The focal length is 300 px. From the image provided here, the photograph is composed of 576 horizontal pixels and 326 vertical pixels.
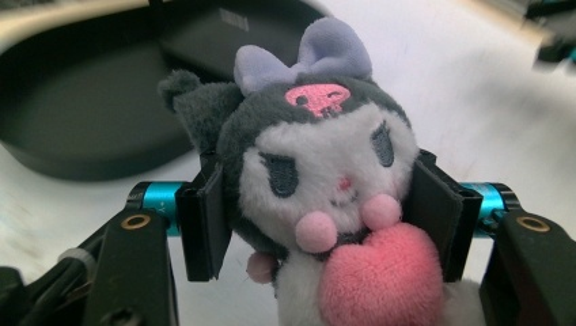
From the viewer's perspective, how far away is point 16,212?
0.568 feet

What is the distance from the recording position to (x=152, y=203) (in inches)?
3.27

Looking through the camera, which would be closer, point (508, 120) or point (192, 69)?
point (192, 69)

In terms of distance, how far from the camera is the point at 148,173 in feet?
0.650

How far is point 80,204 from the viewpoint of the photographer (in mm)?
182

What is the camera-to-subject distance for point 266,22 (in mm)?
338

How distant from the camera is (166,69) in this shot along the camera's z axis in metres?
0.265

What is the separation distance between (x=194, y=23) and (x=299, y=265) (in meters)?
0.303

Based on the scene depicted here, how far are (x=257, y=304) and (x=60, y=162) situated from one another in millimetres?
140

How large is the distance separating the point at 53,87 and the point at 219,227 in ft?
0.764

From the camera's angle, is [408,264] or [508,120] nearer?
[408,264]

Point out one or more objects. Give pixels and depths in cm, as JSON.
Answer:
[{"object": "tray", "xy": [82, 116], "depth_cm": 22.0}, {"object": "grey-and-white plush", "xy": [319, 177], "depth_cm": 8.1}, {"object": "plush toy", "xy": [326, 204], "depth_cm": 8.1}, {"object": "small pale label", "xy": [232, 18], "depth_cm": 32.6}, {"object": "flat black case", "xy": [224, 41], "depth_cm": 30.4}, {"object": "pink skull", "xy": [317, 98], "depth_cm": 9.0}]

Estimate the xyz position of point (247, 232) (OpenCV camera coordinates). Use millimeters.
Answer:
(-13, 22, 92)

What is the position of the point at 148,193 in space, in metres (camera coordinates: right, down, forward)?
(-0.040, 0.009, 0.085)

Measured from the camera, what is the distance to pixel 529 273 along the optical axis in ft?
0.180

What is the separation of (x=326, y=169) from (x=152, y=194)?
0.050m

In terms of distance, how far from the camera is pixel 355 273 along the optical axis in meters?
0.070
